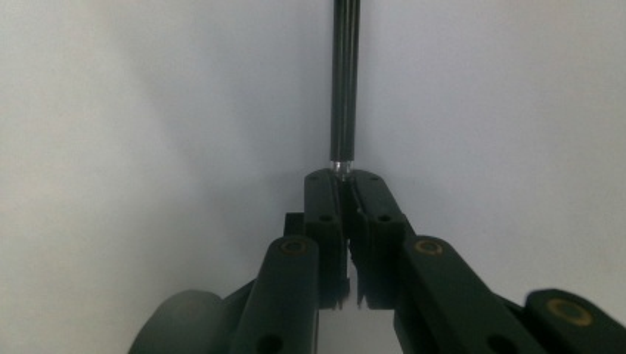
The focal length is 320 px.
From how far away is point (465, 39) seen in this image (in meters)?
0.096

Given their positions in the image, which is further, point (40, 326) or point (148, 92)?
point (40, 326)

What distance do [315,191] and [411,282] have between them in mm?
32

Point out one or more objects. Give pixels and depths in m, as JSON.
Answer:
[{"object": "black pen", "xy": [344, 81], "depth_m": 0.084}]

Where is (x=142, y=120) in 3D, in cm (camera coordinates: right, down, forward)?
(-5.6, -1.8, 10.5)

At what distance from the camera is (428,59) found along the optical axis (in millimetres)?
97

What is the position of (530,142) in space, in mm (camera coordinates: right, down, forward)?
(70, -11, 102)

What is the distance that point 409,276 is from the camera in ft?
0.211

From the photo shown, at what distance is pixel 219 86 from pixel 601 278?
5.74 inches

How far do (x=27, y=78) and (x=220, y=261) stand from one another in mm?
87

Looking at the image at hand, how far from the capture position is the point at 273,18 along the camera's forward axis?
0.316ft

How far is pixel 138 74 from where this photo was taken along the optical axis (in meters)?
0.101

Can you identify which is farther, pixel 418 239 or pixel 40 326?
pixel 40 326

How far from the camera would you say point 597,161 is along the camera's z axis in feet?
0.336

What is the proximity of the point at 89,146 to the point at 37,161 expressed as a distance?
20mm

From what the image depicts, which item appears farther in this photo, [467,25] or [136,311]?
[136,311]

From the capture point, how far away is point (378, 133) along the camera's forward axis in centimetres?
10.3

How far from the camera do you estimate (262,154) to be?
106mm
